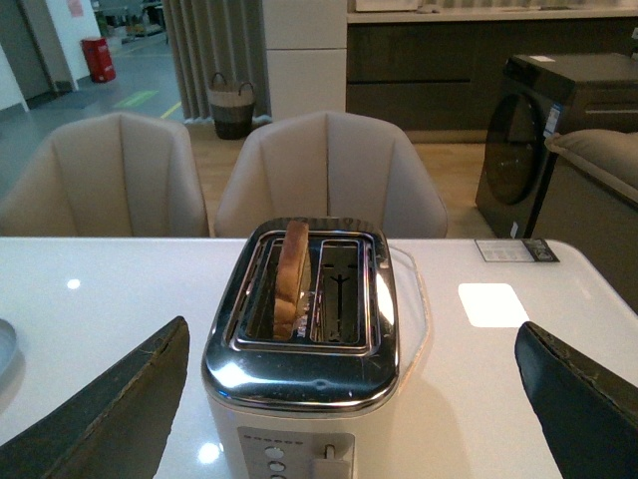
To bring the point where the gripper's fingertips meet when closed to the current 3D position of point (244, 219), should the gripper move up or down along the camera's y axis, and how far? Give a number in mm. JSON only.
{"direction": "up", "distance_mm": 76}

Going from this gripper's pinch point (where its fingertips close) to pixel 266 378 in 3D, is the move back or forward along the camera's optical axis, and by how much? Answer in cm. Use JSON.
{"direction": "forward", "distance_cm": 17.8}

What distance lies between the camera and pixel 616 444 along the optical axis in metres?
0.07

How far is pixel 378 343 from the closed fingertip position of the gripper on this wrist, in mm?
213

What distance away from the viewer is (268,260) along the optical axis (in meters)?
0.41

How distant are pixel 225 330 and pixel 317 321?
78 millimetres

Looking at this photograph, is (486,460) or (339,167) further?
(339,167)

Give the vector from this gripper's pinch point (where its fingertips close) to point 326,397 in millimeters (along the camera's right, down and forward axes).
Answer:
(-3, 81, 167)

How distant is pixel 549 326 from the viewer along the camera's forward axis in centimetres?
58.0

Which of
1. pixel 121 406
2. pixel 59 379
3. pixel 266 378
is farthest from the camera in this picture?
pixel 59 379

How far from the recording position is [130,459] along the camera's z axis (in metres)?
0.07

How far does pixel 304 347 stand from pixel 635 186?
1318mm

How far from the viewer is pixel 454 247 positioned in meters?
0.75

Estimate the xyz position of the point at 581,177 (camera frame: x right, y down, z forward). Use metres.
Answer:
(0.970, -0.247, 1.452)

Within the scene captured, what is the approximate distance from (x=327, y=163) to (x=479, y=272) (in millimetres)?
424

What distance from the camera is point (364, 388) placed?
272 mm

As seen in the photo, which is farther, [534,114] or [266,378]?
[534,114]

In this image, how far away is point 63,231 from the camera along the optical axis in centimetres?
95.6

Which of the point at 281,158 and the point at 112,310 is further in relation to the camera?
the point at 281,158

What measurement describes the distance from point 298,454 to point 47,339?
463 millimetres

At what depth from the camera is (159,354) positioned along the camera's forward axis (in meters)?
0.08

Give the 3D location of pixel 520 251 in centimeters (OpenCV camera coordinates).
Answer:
(37.4, 1.5, 73.2)

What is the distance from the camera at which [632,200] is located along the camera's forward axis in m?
1.22

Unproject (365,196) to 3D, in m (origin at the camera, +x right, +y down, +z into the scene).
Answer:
(0.107, -0.111, 0.917)

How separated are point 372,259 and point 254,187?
52.1 centimetres

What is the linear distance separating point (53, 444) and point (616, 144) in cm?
164.5

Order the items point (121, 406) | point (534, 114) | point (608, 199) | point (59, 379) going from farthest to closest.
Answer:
point (534, 114) → point (608, 199) → point (59, 379) → point (121, 406)
